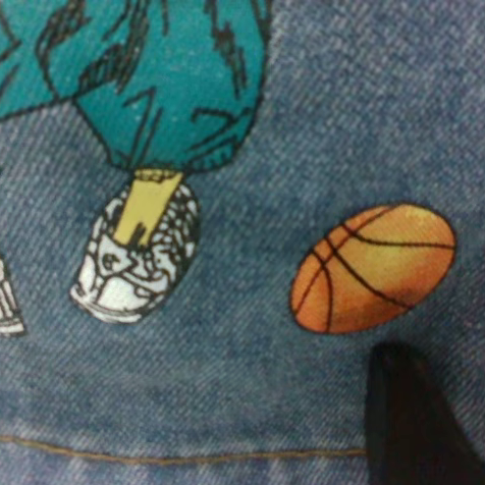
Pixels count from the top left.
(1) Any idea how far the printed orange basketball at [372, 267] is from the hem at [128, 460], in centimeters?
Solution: Close to 6.0 cm.
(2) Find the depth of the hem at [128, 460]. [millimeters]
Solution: Looks like 122 mm.
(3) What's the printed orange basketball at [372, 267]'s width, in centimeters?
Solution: Probably around 2.9 cm.
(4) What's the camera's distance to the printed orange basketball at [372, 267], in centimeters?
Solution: That's 10.2 cm.
